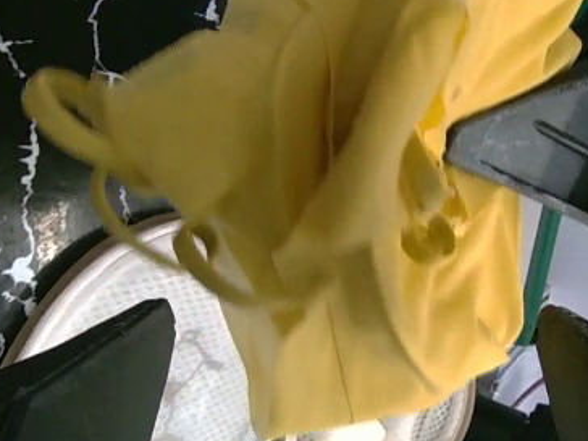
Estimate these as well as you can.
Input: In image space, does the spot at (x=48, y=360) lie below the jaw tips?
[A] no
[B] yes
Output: [B]
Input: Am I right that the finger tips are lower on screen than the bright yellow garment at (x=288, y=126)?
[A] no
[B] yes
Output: [B]
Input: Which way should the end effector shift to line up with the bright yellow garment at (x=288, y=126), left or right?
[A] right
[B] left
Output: [B]
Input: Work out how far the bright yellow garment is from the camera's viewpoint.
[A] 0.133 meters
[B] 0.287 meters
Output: [A]
